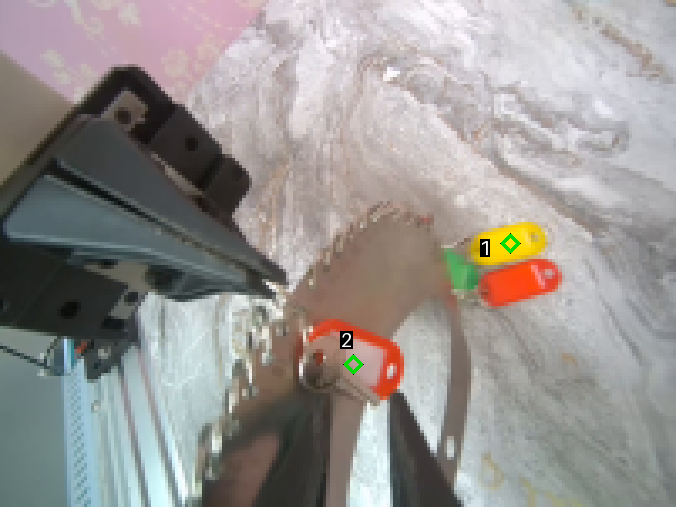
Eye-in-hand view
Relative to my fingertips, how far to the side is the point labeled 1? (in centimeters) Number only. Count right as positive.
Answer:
10.0
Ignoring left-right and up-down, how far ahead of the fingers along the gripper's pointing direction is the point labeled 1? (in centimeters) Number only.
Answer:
10.2
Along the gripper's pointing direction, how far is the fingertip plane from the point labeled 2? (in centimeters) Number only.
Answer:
0.9
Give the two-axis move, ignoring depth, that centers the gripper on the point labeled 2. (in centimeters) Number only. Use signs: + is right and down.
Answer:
(0.0, -1.0)
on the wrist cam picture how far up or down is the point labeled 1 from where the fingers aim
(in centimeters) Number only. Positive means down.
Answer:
-0.7
